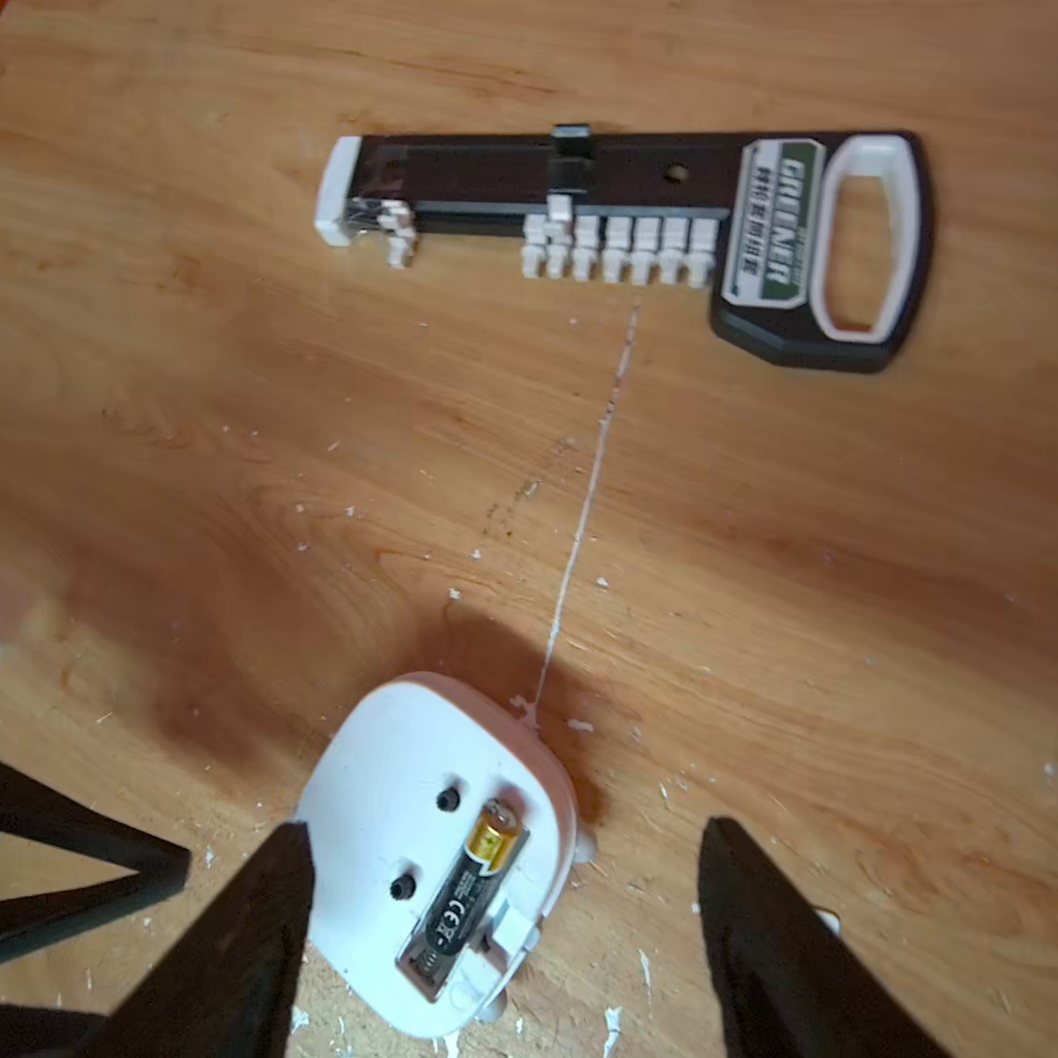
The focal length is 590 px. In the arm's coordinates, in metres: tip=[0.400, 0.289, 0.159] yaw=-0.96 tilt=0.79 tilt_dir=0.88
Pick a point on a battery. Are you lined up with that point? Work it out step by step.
Battery: at (487, 853)
Going straight down, the gripper lands at: (609, 768)
Gap right in the image ≈ -0.036 m
Gap up in the image ≈ -0.021 m
Image right, in the arm's axes = (cos(yaw), sin(yaw)) = (cos(-0.96), sin(-0.96)) = (0.574, -0.819)
Image up, in the arm's axes = (-sin(yaw), cos(yaw)) = (0.819, 0.574)
Move = gap right × image right + gap up × image up = -0.036 × (0.574, -0.819) + (-0.021) × (0.819, 0.574) = (-0.038, 0.017) m
Target = tip + move = (0.400, 0.289) + (-0.038, 0.017) = (0.362, 0.306) m
Length of the move = √((-0.038)² + 0.017²) = 0.042 m
Lined up (within 0.02 m)? 0.042 ≥ 0.02, so no
